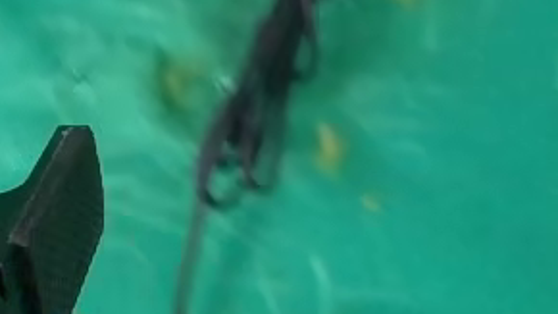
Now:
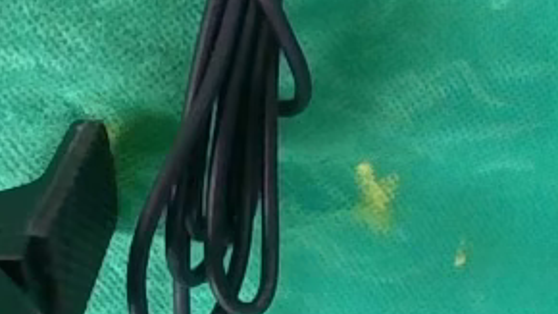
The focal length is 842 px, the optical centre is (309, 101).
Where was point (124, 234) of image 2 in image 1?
[171, 136]
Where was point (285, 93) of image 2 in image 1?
[300, 68]
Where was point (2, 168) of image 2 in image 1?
[111, 75]
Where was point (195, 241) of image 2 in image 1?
[215, 150]
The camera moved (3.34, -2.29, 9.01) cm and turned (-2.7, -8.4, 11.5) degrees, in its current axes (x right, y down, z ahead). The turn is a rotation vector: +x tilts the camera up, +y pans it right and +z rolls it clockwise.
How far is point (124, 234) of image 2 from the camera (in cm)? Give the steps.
In image 1: (171, 136)
Lens distortion: small
With the camera's turn undone = (171, 136) rotated by (2.7, 8.4, -11.5) degrees = (301, 110)
Parallax in x = 301 - 124 = 177 px
Pixels from centre = 301 - 309 = -8 px
Depth = (focal length · move right - pixels from centre · move ahead) / parallax = (842 · 3.34 - (-8) · 9.01) / 177 = (2812.28 - (-72.08)) / 177 = 2884.36 / 177 = 16.3 cm
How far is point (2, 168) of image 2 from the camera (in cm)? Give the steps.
In image 1: (111, 75)
Lens distortion: small
With the camera's turn undone = (111, 75) rotated by (2.7, 8.4, -11.5) degrees = (232, 63)
Parallax in x = 232 - 2 = 230 px
Pixels from centre = 232 - 309 = -77 px
Depth = (focal length · move right - pixels from centre · move ahead) / parallax = (842 · 3.34 - (-77) · 9.01) / 230 = (2812.28 - (-693.77)) / 230 = 3506.05 / 230 = 15.2 cm
